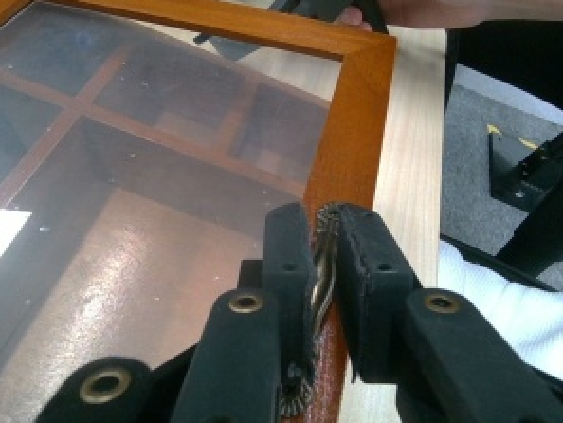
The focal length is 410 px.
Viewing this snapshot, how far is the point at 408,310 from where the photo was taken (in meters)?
0.072

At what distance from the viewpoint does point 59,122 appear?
7.12 inches

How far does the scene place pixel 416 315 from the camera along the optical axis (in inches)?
2.72

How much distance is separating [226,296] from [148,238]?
0.091 m

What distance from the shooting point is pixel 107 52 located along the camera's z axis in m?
0.207

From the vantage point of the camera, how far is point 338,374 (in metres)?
0.092

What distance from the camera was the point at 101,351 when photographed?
0.383ft

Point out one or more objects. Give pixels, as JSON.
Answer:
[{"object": "small brass latch", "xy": [321, 279]}]

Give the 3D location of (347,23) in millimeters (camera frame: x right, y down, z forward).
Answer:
(51, -143, 312)

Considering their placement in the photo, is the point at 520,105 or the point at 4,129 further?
the point at 520,105

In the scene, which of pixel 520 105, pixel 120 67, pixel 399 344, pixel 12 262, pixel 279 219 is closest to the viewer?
pixel 399 344

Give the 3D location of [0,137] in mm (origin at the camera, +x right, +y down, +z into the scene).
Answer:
(-120, -32, 173)

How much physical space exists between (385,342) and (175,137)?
137 millimetres

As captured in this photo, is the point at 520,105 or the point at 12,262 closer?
the point at 12,262

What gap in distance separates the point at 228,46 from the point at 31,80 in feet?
0.318

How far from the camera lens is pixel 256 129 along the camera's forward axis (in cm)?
19.0

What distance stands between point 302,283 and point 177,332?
0.208 feet

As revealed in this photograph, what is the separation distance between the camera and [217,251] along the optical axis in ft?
0.505
